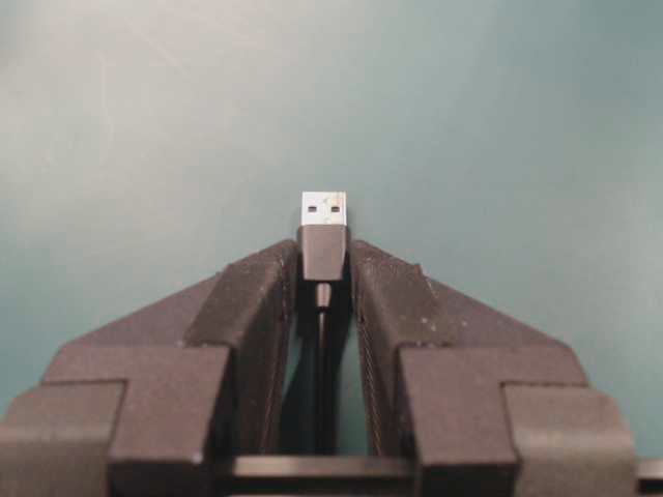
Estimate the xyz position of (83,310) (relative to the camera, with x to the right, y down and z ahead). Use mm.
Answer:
(-56, 12, 154)

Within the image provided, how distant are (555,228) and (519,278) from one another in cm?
1.5

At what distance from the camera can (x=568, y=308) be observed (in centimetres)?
15.4

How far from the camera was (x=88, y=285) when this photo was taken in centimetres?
15.6

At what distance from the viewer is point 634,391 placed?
147 mm

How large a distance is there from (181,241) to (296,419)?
0.164ft

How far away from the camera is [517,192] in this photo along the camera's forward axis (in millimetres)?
164

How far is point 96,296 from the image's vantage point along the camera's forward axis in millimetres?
155

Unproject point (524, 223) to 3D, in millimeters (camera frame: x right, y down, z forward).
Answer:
(47, -8, 162)

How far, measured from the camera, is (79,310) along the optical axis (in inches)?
6.08

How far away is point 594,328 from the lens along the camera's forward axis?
0.499ft

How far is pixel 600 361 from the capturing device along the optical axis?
0.150m

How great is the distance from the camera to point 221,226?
0.160 metres

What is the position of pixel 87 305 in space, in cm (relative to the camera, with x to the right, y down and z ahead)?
(-5.5, 1.1, 15.5)
